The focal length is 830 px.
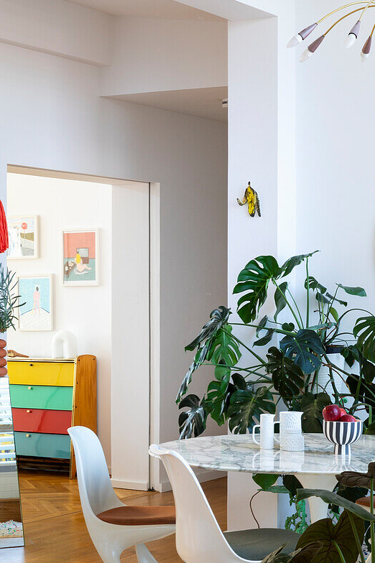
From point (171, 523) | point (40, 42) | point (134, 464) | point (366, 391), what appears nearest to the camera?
point (171, 523)

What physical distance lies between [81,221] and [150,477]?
8.33ft

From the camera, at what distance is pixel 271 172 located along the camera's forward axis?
4680mm

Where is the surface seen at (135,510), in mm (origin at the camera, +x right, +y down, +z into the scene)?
(-222, 980, 3601)

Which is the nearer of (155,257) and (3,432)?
(3,432)

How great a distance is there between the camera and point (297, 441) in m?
3.28

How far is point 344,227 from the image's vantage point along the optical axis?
4.64 m

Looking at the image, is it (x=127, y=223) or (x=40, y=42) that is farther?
(x=127, y=223)

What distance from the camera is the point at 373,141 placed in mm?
4524

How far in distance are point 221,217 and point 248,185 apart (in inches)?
92.1

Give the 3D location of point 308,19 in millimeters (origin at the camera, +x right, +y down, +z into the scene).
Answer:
(703, -1526, 4777)

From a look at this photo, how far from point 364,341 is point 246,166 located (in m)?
1.28

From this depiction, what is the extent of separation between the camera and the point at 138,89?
19.7ft

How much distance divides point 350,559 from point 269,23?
3.59 meters

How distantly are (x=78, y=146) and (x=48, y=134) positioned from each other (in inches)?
11.2

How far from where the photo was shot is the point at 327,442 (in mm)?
3553

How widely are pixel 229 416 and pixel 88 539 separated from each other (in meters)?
1.54

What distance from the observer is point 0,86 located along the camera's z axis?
5.37 meters

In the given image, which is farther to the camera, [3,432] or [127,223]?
[127,223]

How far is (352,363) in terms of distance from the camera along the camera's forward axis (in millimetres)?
4285

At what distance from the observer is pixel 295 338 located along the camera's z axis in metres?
4.10

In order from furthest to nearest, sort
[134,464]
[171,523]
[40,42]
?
1. [134,464]
2. [40,42]
3. [171,523]

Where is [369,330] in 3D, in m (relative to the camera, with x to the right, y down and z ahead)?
(0.90, 0.24, 4.09)
